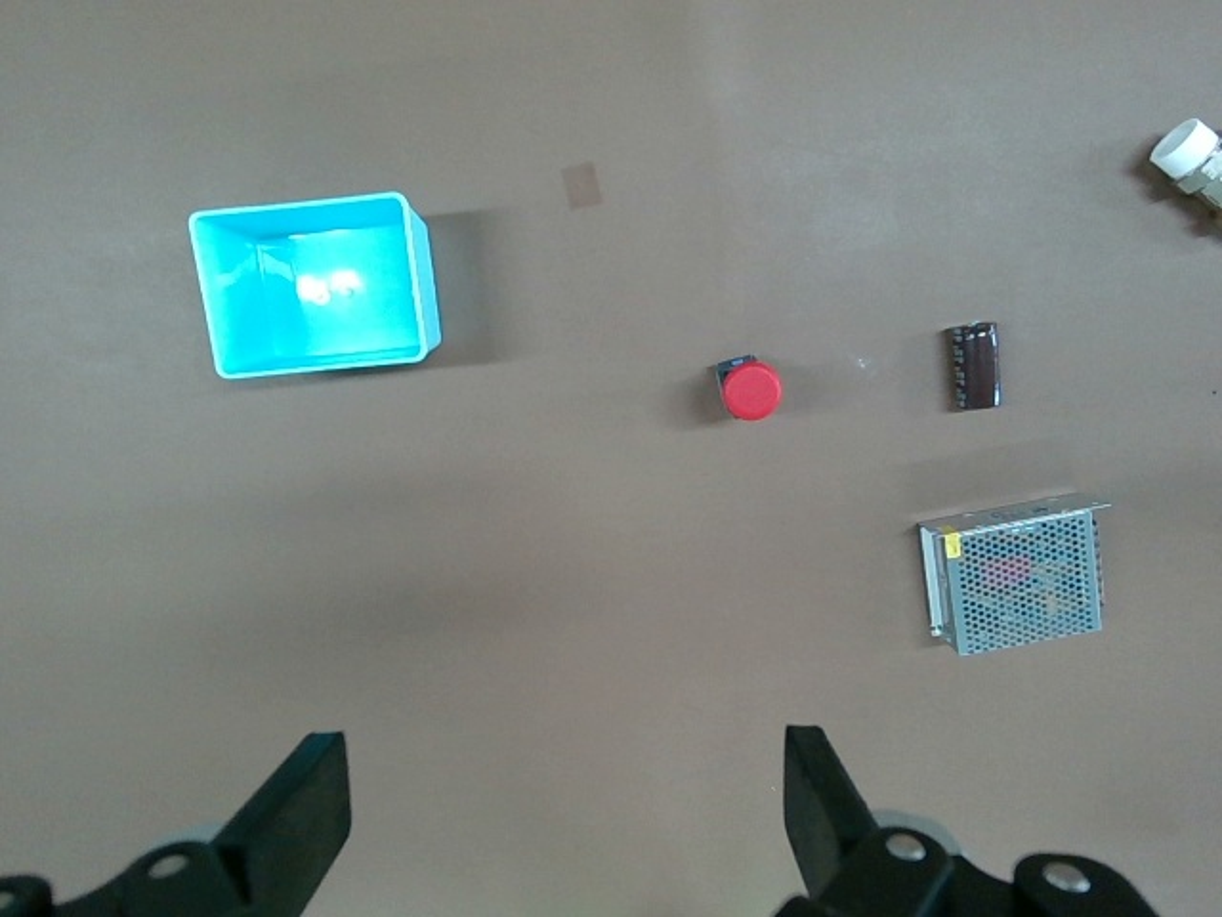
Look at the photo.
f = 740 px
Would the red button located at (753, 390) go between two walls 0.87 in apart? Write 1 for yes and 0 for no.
0
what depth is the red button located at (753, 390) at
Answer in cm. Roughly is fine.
48
